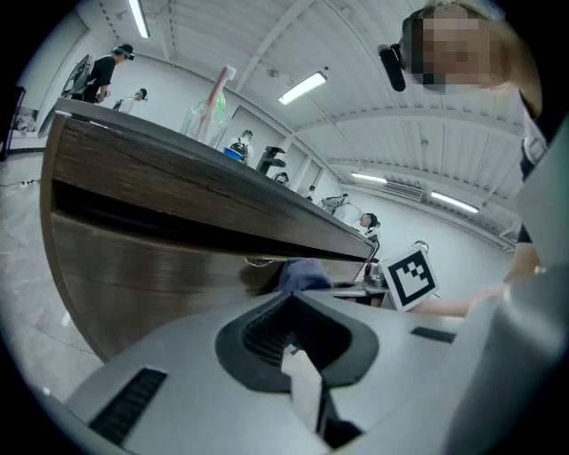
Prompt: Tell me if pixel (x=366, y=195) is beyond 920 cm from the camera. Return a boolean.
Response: False

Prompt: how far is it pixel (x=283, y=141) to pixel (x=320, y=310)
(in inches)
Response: 172.2 in

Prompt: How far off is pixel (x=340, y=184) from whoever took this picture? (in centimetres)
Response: 505.9 cm

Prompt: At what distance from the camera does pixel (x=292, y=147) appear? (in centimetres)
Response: 376.4 cm

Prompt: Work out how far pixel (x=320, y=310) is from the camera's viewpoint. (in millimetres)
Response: 73 mm

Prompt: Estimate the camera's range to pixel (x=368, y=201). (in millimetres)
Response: 4211 mm

